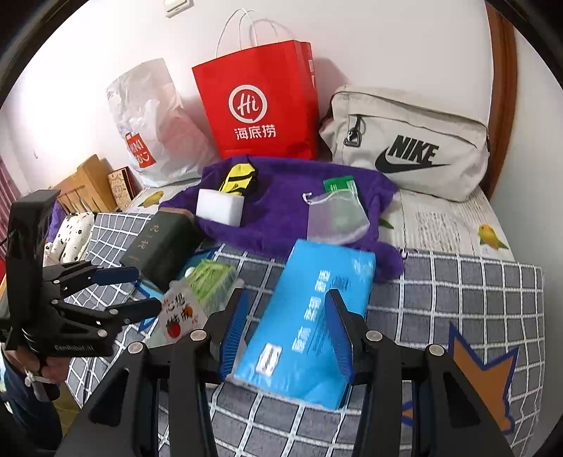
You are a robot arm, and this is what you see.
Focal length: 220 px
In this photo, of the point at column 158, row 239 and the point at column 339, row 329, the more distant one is the point at column 158, row 239.
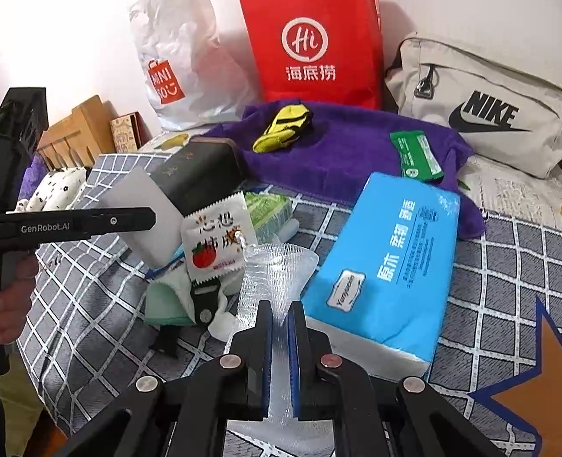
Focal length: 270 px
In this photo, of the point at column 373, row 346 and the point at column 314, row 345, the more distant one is the point at column 373, row 346.
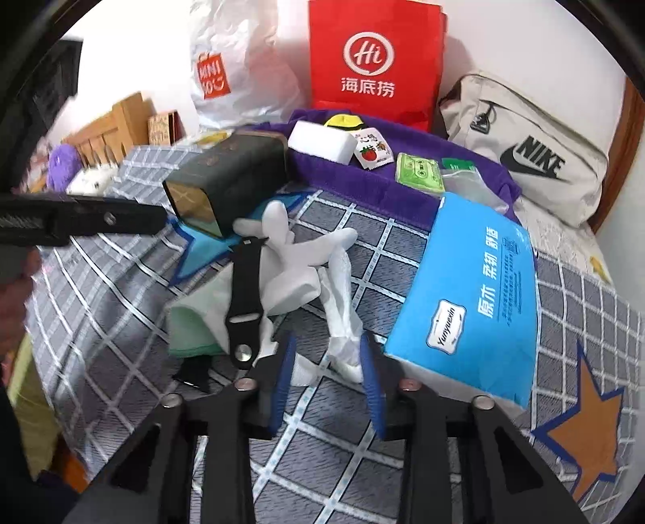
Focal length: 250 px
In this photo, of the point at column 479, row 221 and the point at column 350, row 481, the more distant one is the point at column 479, row 221.
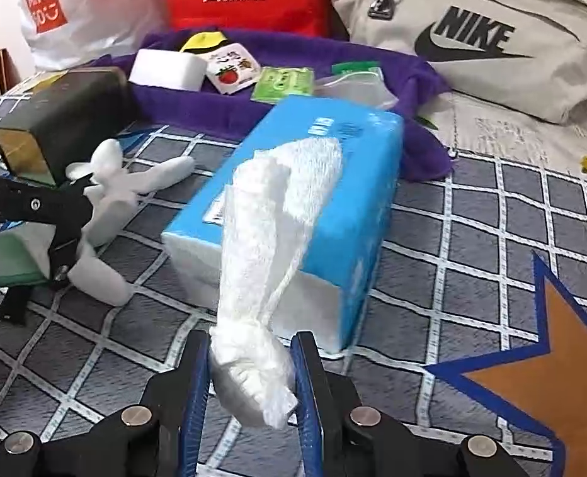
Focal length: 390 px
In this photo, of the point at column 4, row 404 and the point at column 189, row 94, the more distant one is the point at column 189, row 94.
